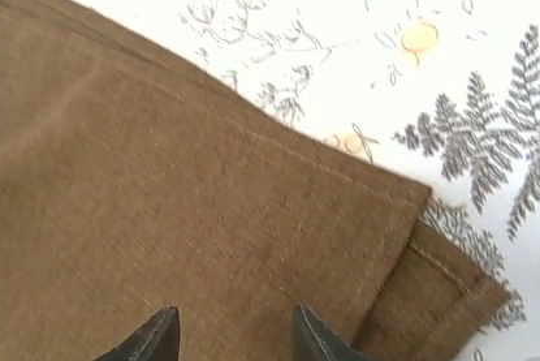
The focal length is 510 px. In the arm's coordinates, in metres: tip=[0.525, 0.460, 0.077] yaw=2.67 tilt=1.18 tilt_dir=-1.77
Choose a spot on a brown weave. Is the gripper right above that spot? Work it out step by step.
Brown weave: at (100, 185)
Where the gripper would land: (308, 329)
Error right in the image ≈ -0.111 m
Error up in the image ≈ 0.076 m
Image right, in the arm's axes = (cos(yaw), sin(yaw)) = (cos(2.67), sin(2.67)) = (-0.891, 0.454)
Image up, in the arm's axes = (-sin(yaw), cos(yaw)) = (-0.454, -0.891)
Move = error right * image right + error up * image up = -0.111 * (-0.891, 0.454) + 0.076 * (-0.454, -0.891) = (0.064, -0.118) m
Goal = tip + move = (0.525, 0.460) + (0.064, -0.118) = (0.589, 0.342) m
Length of the move = sqrt(0.064^2 + (-0.118)^2) = 0.134 m
Lined up (within 0.02 m)? 0.134 >= 0.02, so no
